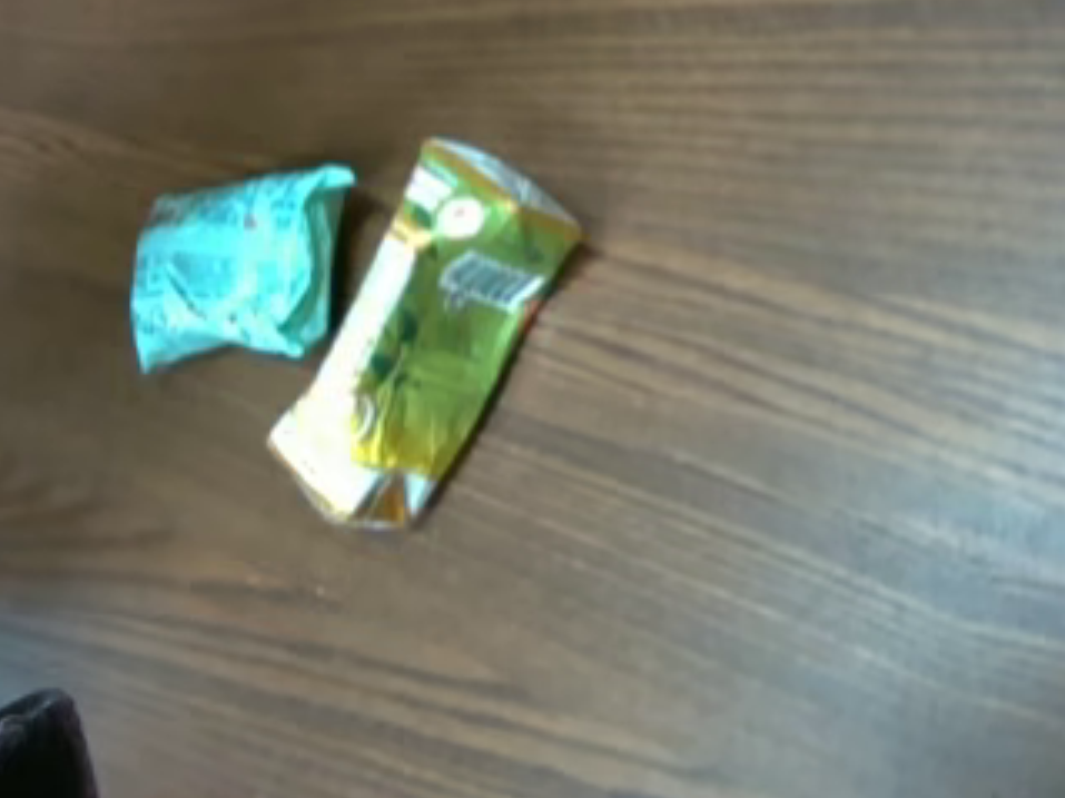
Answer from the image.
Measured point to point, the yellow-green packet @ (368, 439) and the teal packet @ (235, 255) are 10.8 centimeters apart.
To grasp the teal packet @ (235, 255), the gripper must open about 6.5 centimeters.
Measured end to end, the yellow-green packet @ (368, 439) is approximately 13.3 centimeters.
